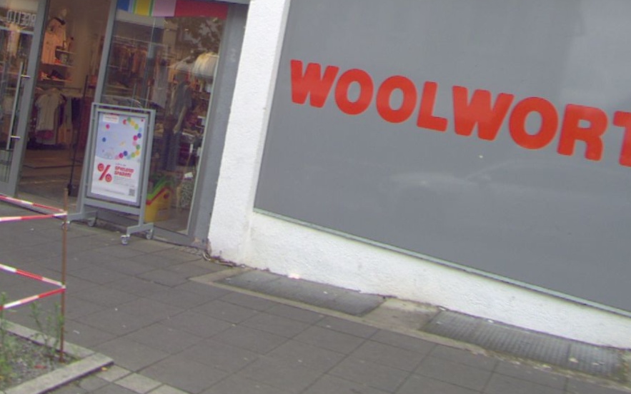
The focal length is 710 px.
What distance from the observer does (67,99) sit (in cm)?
1069

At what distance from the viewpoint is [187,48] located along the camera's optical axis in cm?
1809

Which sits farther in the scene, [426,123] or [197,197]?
[197,197]

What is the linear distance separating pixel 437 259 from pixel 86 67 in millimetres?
9124

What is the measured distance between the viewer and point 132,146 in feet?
23.1

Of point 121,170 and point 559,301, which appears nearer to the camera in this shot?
point 559,301

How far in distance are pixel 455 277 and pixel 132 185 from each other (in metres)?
3.20

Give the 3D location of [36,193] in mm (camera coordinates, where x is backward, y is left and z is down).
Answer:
(-8656, 3587, -20)

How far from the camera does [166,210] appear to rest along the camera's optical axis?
28.0 ft

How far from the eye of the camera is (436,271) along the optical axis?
20.6 ft

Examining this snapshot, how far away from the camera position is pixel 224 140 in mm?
6999

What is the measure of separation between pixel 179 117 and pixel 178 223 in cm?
205

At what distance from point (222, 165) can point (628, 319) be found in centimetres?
360

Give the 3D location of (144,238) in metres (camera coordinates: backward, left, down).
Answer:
(-7.32, 1.81, 0.42)

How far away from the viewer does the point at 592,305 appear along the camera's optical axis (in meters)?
5.84

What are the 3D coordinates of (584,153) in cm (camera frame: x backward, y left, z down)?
(-582, -201, -35)

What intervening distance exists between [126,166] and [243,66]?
1613mm

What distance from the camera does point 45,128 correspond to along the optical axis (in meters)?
10.2

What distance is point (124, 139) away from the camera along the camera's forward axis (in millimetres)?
7071

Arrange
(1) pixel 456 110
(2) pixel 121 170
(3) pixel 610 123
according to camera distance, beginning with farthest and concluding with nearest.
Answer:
(2) pixel 121 170
(1) pixel 456 110
(3) pixel 610 123

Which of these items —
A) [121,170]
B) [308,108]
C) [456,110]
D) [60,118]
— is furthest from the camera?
[60,118]

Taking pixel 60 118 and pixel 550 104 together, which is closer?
pixel 550 104

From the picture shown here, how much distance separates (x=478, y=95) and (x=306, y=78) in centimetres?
151
